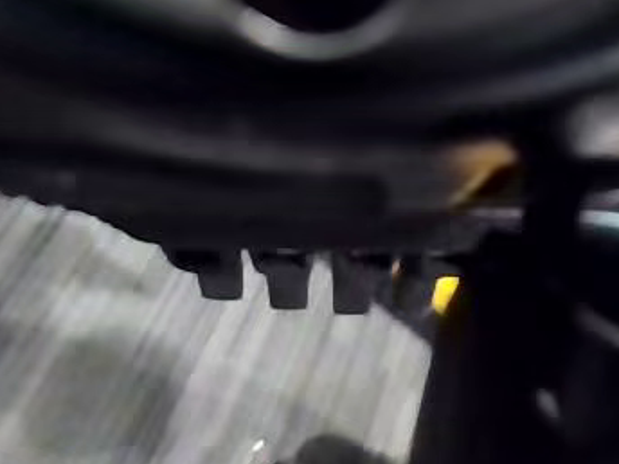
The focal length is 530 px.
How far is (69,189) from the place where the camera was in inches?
2.53

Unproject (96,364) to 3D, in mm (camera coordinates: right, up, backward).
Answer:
(-273, -169, -678)

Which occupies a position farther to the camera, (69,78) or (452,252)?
(452,252)

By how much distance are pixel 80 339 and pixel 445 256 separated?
67.5cm

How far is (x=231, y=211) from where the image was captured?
0.068 m

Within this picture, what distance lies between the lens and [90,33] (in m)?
0.051

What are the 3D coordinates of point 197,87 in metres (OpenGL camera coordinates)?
(-0.010, 0.013, -0.053)

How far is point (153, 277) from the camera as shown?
29.35 inches

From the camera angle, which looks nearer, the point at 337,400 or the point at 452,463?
the point at 452,463

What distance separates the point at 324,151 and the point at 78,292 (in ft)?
2.319

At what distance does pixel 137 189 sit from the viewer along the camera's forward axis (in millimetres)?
64

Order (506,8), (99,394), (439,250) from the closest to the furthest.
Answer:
(506,8)
(439,250)
(99,394)

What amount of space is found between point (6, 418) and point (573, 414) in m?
0.712

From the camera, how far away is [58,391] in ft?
2.127

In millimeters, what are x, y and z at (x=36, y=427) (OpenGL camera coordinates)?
(-327, -233, -625)

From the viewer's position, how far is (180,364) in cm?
73.1

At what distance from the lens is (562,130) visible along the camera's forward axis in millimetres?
53

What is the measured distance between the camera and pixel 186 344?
0.743 metres

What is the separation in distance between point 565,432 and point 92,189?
0.055 metres

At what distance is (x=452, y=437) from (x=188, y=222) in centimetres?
4.4

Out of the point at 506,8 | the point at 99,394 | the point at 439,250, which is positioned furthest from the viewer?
the point at 99,394

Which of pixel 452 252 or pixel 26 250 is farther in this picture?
pixel 26 250
